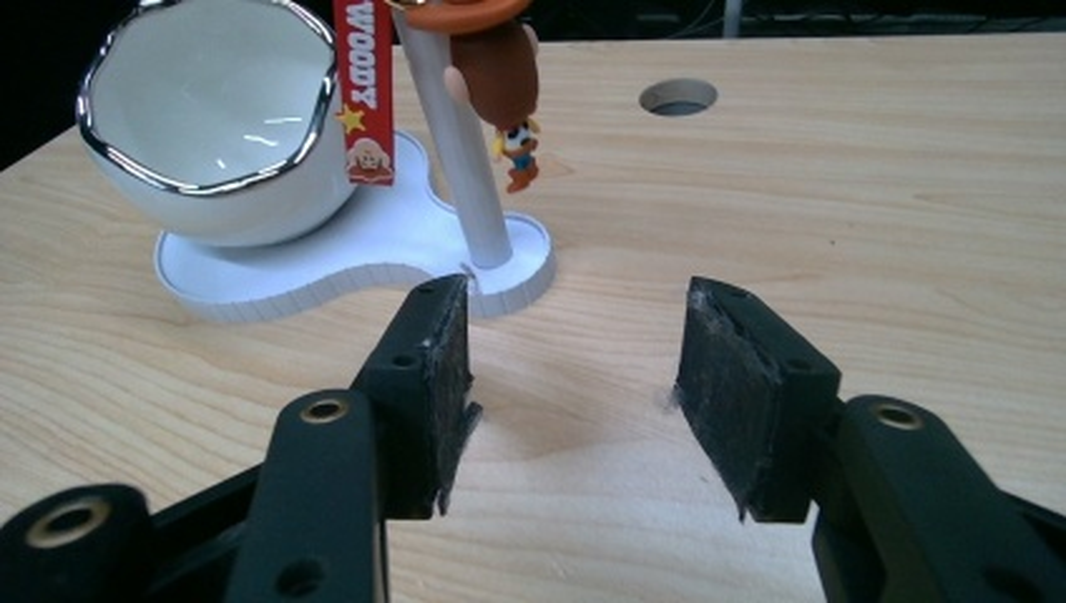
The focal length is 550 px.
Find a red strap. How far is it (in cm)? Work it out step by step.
Location: (365, 86)
Edge pixels: (342, 93), (390, 92)
Apparent span = √((390 - 342)² + (93 - 92)²) = 48 px
Physical span ≈ 1.6 cm
Distance from the camera = focal length × physical span / apparent span = 550 × 1.6 / 48 = 18.3 cm
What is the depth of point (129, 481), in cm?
22.7
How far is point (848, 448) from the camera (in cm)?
6.8
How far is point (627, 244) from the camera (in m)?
0.270
